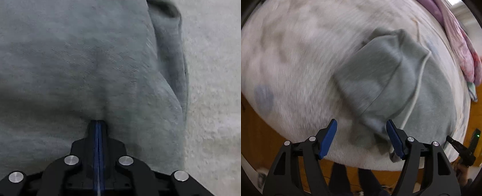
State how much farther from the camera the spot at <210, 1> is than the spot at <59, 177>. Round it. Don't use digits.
seven centimetres
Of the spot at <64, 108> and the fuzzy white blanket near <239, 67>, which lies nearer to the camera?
the spot at <64, 108>
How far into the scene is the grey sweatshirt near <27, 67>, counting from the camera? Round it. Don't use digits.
eleven centimetres
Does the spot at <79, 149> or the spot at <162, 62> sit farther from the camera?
the spot at <162, 62>
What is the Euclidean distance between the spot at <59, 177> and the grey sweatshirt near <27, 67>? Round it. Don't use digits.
eight centimetres
